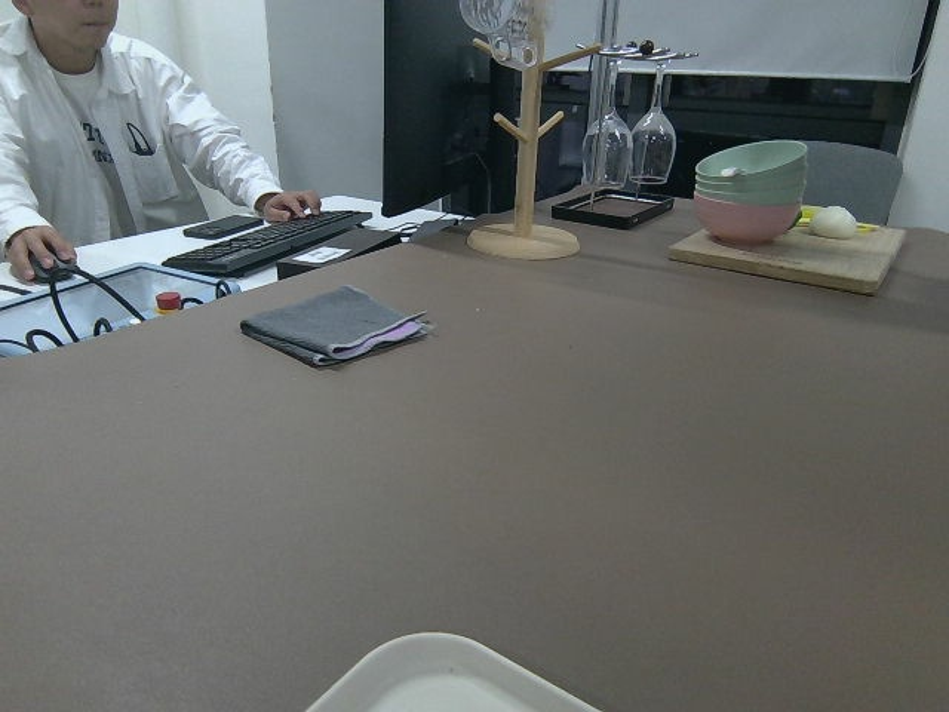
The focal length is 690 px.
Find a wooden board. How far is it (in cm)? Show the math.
Pixel: (851, 266)
Opposite edges: (697, 264), (892, 260)
Size in pixels = √((892 − 697)² + (264 − 260)²) = 195 px
Real size ≈ 23.2 cm
Distance from the camera = focal length × real size ÷ size in pixels = 690 × 23.2 ÷ 195 = 82.1 cm
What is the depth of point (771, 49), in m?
2.128
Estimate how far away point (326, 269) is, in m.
0.801
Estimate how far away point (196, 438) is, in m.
0.445
